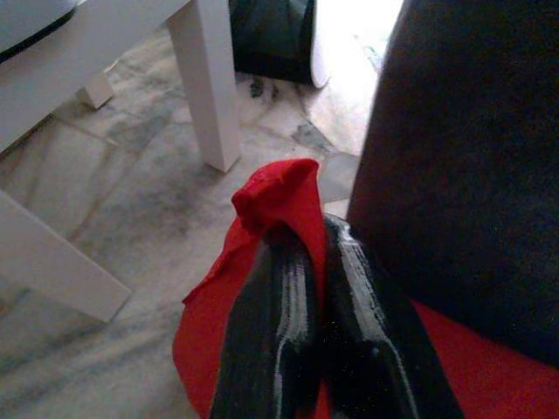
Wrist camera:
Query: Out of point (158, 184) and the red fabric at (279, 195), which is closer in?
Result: Closer: the red fabric at (279, 195)
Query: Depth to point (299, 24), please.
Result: The camera is 78.1 cm from point (299, 24).
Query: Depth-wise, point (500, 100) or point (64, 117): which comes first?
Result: Looks like point (500, 100).
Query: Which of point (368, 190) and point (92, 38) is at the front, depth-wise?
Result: Point (368, 190) is closer to the camera.
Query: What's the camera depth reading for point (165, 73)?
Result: 86.5 cm.
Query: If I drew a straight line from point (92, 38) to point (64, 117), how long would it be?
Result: Roughly 60.5 cm in a straight line.
